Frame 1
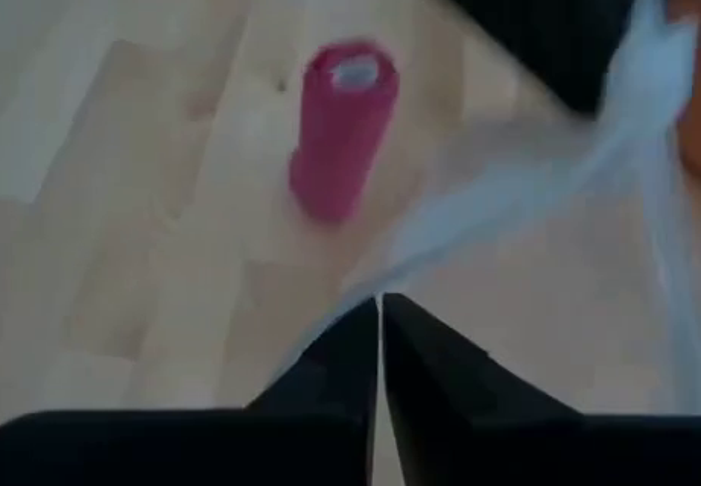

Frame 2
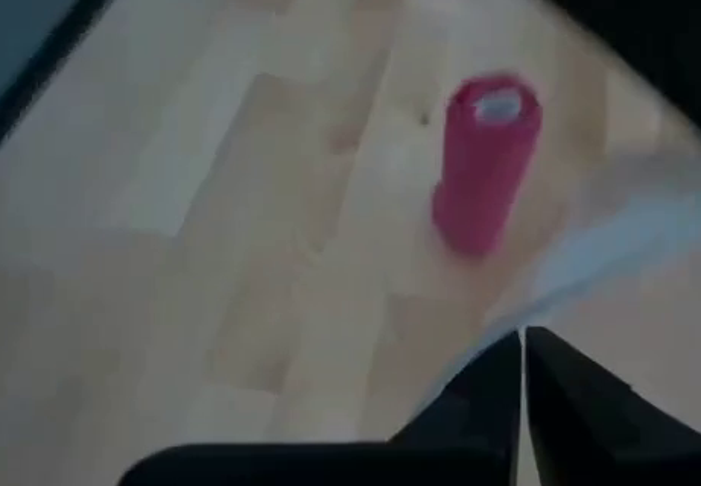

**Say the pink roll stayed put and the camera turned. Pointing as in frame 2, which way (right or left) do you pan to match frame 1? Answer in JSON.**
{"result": "right"}

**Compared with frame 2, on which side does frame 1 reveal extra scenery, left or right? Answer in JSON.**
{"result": "right"}

